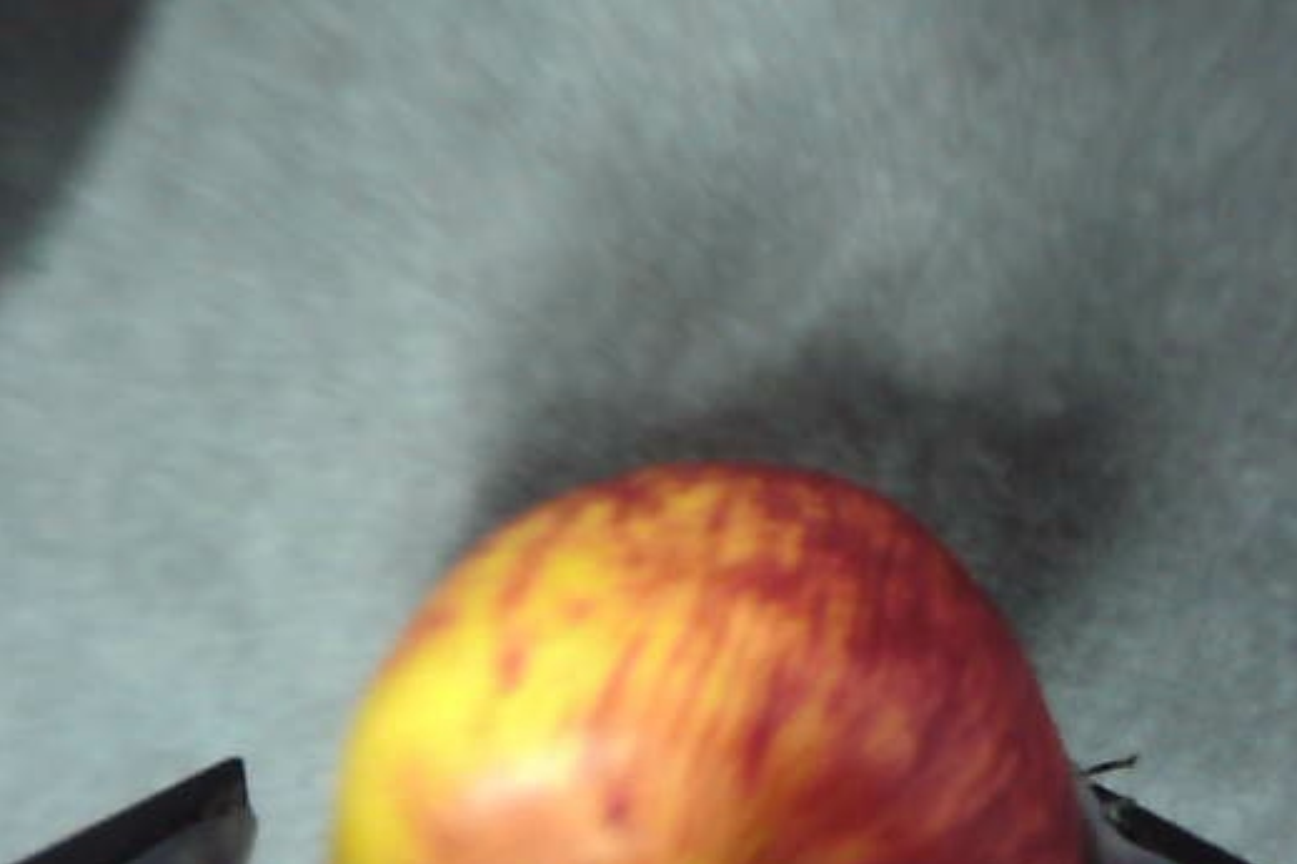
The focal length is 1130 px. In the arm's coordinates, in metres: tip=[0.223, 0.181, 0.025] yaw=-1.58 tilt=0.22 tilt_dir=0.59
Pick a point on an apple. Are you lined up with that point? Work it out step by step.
Apple: pixel (764, 657)
Going straight down, the gripper lands at: (654, 793)
Gap right in the picture: about 0.013 m
Gap up in the picture: about 0.026 m
Picture right, in the arm's axes = (cos(yaw), sin(yaw)) = (cos(-1.58), sin(-1.58)) = (-0.009, -1.000)
Picture up, in the arm's axes = (-sin(yaw), cos(yaw)) = (1.000, -0.009)
Move = gap right * picture right + gap up * picture up = 0.013 * (-0.009, -1.000) + 0.026 * (1.000, -0.009) = (0.026, -0.013) m
New position = tip + move = (0.223, 0.181) + (0.026, -0.013) = (0.249, 0.168) m
Distance to move = sqrt(0.026^2 + (-0.013)^2) = 0.029 m
Lined up (within 0.02 m)? 0.029 >= 0.02, so no
